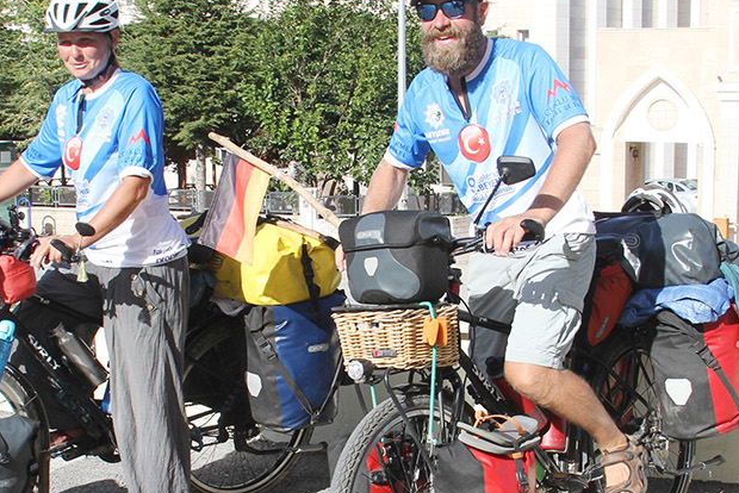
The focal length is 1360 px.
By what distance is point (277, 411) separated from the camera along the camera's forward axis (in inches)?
205

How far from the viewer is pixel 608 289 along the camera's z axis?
484 centimetres

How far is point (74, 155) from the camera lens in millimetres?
4936

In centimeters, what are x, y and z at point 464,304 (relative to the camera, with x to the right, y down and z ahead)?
(31, 19, 446)

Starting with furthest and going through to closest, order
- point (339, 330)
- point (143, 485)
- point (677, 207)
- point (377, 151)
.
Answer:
point (377, 151), point (677, 207), point (143, 485), point (339, 330)

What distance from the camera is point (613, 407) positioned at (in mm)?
4938

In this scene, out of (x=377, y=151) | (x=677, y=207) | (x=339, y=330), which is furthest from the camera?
(x=377, y=151)

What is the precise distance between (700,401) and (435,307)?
1204 mm

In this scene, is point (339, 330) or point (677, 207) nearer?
point (339, 330)

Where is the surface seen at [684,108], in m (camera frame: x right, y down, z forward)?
(6.82, -2.95, 30.21)

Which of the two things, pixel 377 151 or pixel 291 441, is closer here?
pixel 291 441

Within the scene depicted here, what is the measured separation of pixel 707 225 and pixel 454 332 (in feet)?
4.20

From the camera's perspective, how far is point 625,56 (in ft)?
101

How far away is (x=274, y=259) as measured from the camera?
5.12 metres

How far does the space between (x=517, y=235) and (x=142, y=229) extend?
1.60 meters

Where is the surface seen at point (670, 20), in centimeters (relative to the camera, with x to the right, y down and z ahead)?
(1318, -984, 6148)

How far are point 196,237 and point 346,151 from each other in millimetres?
33696

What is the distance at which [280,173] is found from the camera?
17.6 ft

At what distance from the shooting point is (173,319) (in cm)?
494

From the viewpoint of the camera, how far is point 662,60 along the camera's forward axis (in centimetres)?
3039

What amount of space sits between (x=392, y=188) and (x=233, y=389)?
1303 mm

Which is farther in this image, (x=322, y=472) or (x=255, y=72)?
(x=255, y=72)

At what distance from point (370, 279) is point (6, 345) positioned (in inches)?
58.9
